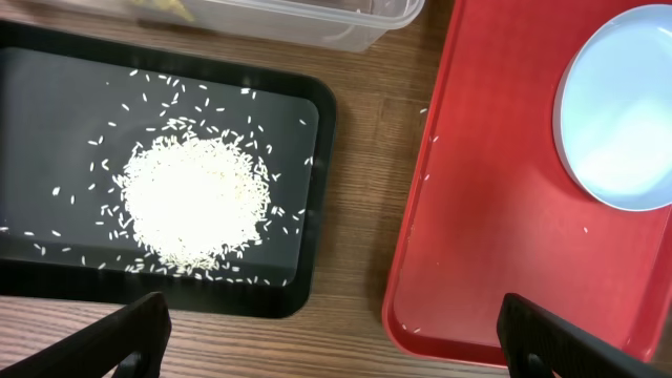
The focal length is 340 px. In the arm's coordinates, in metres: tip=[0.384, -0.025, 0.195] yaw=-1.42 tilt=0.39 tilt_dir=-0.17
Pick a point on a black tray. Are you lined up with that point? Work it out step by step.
Black tray: at (53, 117)
Where the gripper would land: (304, 208)
Error right in the picture ≈ -0.194 m
Error up in the picture ≈ 0.072 m
Picture right, in the arm's axes = (cos(yaw), sin(yaw)) = (cos(-1.42), sin(-1.42)) = (0.150, -0.989)
Picture up, in the arm's axes = (-sin(yaw), cos(yaw)) = (0.989, 0.150)
Move = error right * picture right + error up * picture up = -0.194 * (0.150, -0.989) + 0.072 * (0.989, 0.150) = (0.042, 0.203) m
New position = tip + move = (0.384, -0.025) + (0.042, 0.203) = (0.426, 0.178) m
Length of the move = sqrt(0.042^2 + 0.203^2) = 0.207 m
Lined up (within 0.02 m)? 0.207 >= 0.02, so no
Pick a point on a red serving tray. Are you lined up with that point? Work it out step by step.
Red serving tray: at (507, 231)
Where the gripper would land: (304, 208)
Error right in the picture ≈ 0.194 m
Error up in the picture ≈ -0.025 m
Picture right, in the arm's axes = (cos(yaw), sin(yaw)) = (cos(-1.42), sin(-1.42)) = (0.150, -0.989)
Picture up, in the arm's axes = (-sin(yaw), cos(yaw)) = (0.989, 0.150)
Move = error right * picture right + error up * picture up = 0.194 * (0.150, -0.989) + (-0.025) * (0.989, 0.150) = (0.004, -0.196) m
New position = tip + move = (0.384, -0.025) + (0.004, -0.196) = (0.388, -0.221) m
Length of the move = sqrt(0.004^2 + (-0.196)^2) = 0.196 m
Lined up (within 0.02 m)? 0.196 >= 0.02, so no
